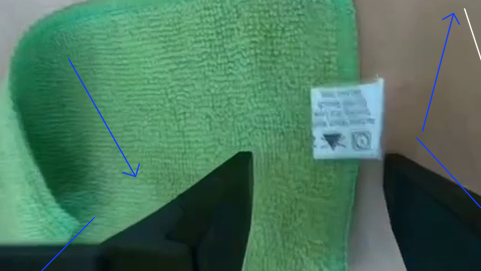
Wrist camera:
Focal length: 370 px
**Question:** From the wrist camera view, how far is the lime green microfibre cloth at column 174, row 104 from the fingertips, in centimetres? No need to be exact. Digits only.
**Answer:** 6

